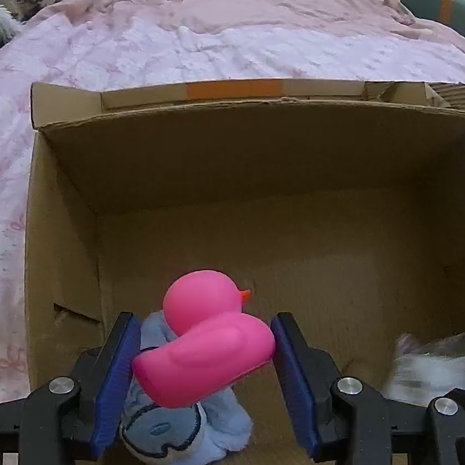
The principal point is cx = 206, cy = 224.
Output the position of the pink duck relative to the camera: x, y, z in m, axes x right, y down, z forward.

(0.005, 0.033, 0.096)

position of the light blue plush toy wrt camera, x right, y down, z forward, units m?

(-0.013, 0.100, 0.138)

